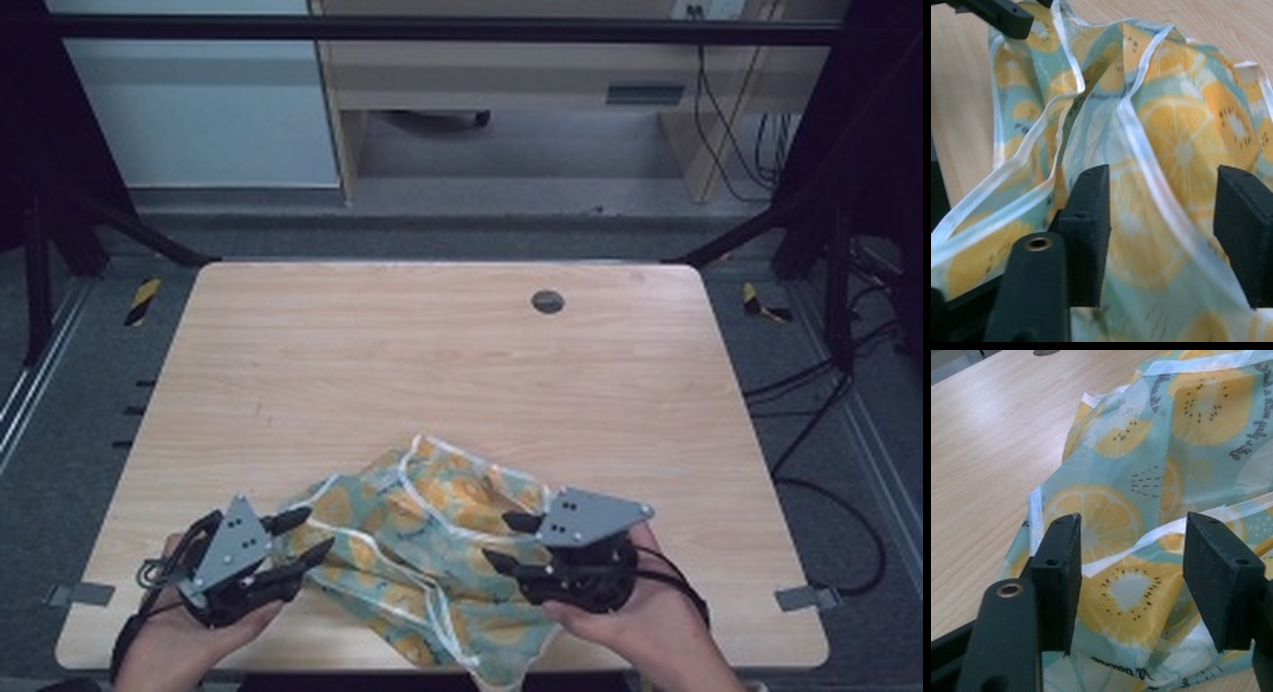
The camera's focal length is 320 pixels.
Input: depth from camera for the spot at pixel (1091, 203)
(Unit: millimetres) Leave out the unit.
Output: 80
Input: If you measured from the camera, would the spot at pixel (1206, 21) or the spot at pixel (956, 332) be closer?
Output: spot at pixel (956, 332)
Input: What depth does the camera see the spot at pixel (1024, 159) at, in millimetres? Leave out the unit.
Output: 218
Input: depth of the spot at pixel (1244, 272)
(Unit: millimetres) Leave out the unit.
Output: 78
